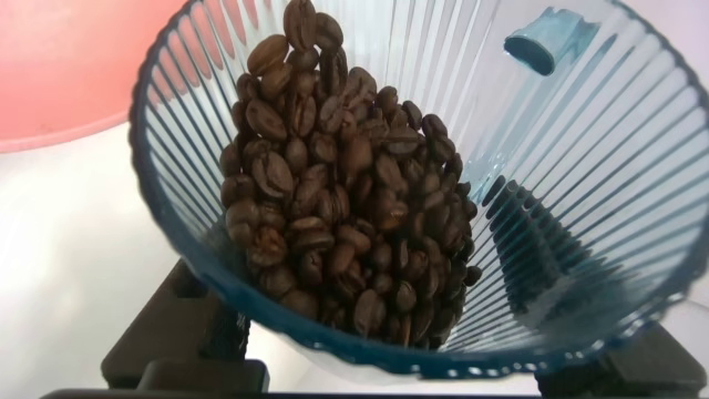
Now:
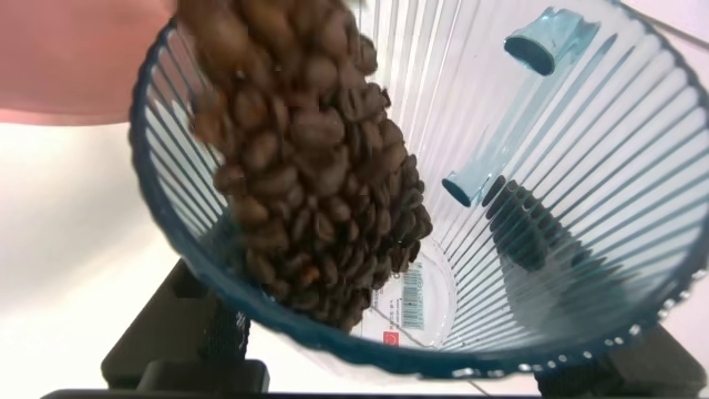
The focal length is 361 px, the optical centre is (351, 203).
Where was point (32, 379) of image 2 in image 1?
out of view
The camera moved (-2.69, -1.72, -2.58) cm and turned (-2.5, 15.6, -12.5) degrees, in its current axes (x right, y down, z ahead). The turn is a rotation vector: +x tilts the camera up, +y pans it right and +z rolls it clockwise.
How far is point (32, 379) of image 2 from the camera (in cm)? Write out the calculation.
In image 1: out of view, so can't triangulate
Estimated depth ≈ 23.9 cm
